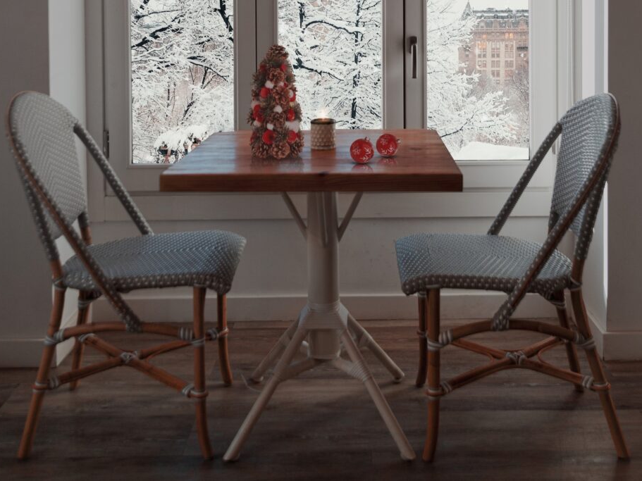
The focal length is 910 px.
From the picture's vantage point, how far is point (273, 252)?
3553 mm

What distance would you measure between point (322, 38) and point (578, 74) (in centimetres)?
97

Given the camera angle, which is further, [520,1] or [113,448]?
[520,1]

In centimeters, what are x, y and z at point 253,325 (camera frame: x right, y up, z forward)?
(-26, -33, 352)

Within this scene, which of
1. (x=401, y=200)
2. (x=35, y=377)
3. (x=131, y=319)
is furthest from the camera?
(x=401, y=200)

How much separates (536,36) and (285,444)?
1.90 m

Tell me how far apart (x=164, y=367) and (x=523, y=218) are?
58.6 inches

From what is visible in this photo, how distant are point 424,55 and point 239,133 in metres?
0.87

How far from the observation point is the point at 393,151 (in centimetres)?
241

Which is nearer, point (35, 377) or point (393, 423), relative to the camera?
point (393, 423)

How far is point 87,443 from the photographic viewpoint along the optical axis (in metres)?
2.46

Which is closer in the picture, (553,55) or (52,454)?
(52,454)

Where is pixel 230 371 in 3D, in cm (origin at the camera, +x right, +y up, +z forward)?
(-29, -42, 289)

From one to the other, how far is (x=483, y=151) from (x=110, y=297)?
178 cm

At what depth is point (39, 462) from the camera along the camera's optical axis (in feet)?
7.70

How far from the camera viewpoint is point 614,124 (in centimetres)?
218

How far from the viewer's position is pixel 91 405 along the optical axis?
2723 millimetres

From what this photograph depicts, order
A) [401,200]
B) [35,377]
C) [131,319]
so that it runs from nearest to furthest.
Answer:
[131,319]
[35,377]
[401,200]

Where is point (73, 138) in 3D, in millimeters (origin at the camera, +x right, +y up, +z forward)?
(-733, 303, 2700)

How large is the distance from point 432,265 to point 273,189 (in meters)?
0.51

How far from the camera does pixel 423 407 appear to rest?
2.67 meters

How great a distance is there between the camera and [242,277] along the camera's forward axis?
141 inches

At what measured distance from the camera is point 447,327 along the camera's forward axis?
137 inches
